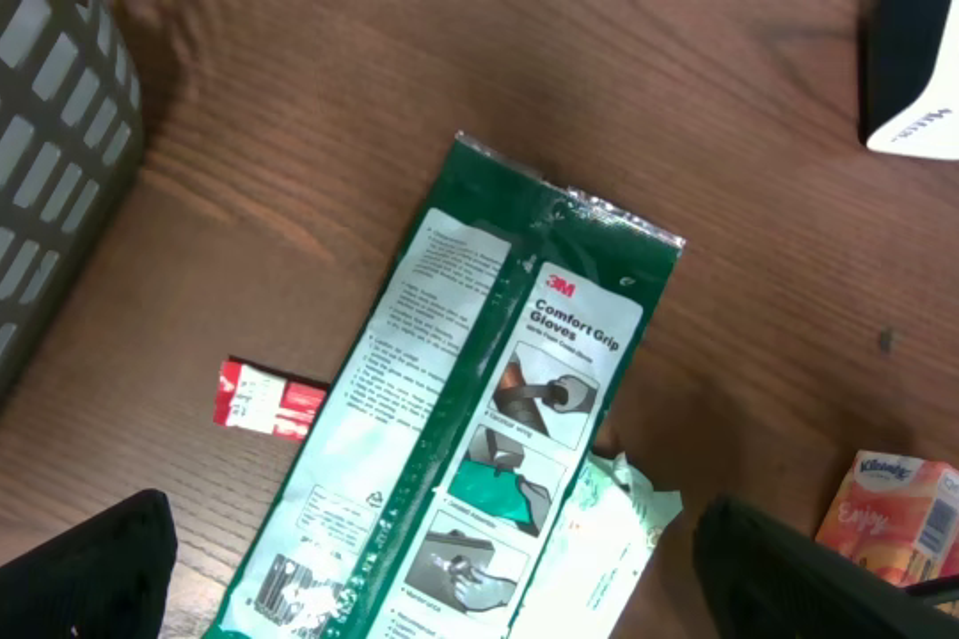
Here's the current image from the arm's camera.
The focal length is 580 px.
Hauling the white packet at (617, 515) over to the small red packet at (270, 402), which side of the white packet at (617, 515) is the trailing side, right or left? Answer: Right
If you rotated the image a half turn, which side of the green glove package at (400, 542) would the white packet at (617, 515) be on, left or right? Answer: Left
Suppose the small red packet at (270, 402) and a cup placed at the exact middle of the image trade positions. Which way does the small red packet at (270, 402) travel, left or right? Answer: Right
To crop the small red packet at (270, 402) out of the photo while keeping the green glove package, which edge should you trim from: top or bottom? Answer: Top
